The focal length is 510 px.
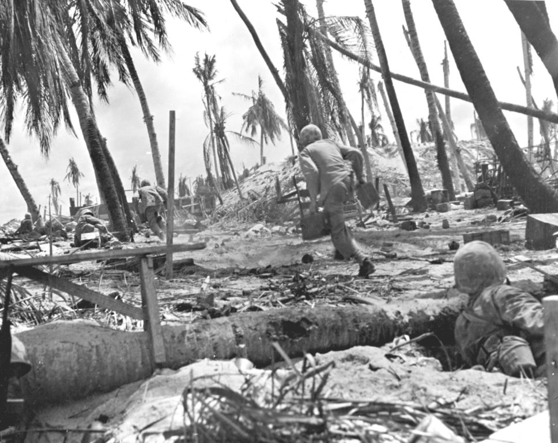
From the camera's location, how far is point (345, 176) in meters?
6.57

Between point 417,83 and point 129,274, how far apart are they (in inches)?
290

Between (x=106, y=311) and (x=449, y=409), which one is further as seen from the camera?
(x=106, y=311)

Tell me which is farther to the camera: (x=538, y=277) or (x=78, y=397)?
(x=538, y=277)

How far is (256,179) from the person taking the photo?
27.7m

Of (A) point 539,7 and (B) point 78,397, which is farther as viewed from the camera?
(A) point 539,7

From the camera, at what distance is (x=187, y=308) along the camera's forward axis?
4.41 metres

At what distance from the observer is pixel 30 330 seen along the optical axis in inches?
130

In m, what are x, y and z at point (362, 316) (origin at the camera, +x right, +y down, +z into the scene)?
(0.59, 0.67, 3.62)

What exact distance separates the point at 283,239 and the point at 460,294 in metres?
8.45

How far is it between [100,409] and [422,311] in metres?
2.26

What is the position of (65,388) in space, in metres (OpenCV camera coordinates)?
(-1.23, 0.96, 2.95)

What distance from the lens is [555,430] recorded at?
1.59 meters

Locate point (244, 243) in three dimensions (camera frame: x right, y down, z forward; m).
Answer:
(-0.79, 0.49, 11.60)

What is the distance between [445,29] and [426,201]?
328 inches

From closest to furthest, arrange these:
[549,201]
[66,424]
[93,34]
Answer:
[66,424]
[549,201]
[93,34]

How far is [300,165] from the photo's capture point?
22.1ft

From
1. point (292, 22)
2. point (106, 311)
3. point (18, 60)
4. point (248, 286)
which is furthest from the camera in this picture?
point (292, 22)

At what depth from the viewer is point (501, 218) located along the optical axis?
10070 millimetres

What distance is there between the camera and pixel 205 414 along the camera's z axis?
4.69 feet

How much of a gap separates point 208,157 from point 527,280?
102ft

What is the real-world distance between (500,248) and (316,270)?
2.48m

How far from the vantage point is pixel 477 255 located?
3086 mm
